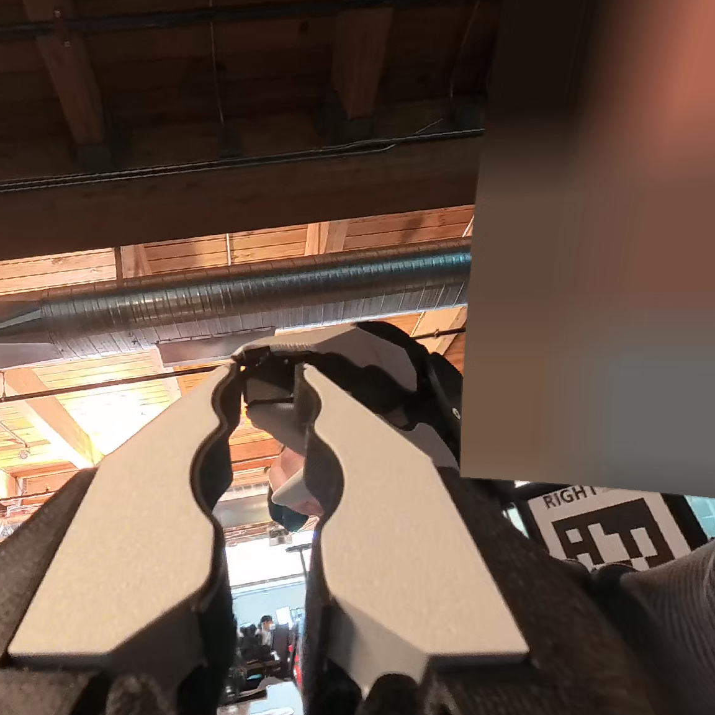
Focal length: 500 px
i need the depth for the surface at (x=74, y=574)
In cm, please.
6.4 cm
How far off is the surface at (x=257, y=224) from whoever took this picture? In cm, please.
259.7 cm
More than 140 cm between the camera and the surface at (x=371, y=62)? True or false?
True
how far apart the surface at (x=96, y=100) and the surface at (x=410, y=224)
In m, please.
2.214 m
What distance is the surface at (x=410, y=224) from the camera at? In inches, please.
150.5 in
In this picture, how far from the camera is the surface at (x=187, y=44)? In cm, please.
235.0 cm
